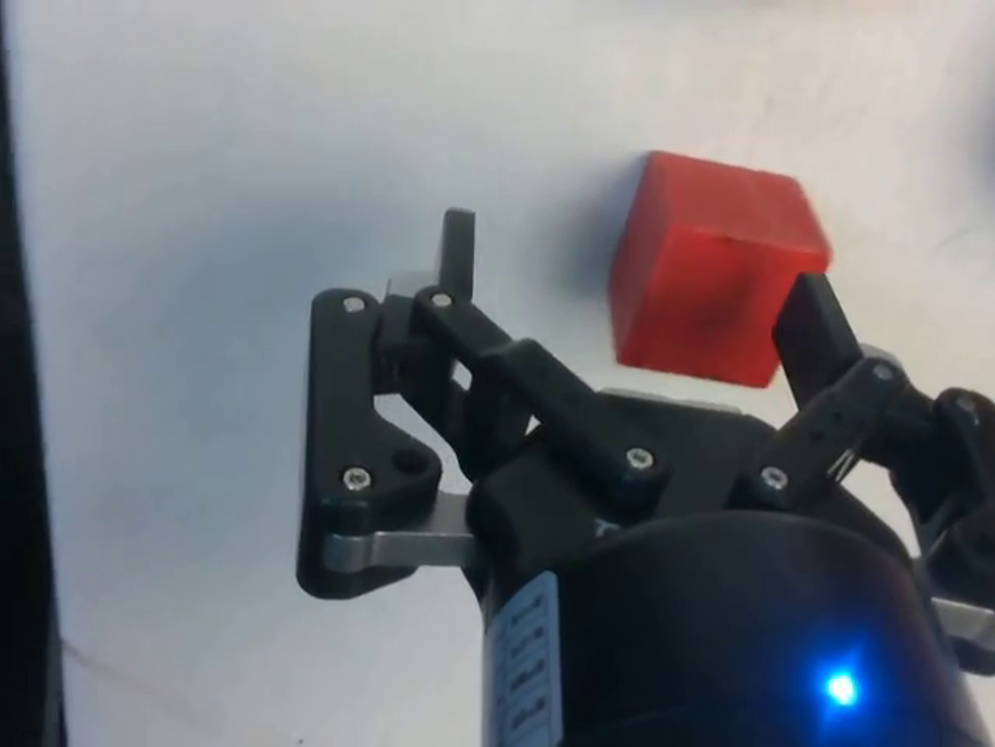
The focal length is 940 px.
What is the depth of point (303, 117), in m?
0.296
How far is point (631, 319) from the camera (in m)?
0.287
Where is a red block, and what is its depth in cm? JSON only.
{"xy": [720, 237], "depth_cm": 26.7}
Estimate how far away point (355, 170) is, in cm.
30.6
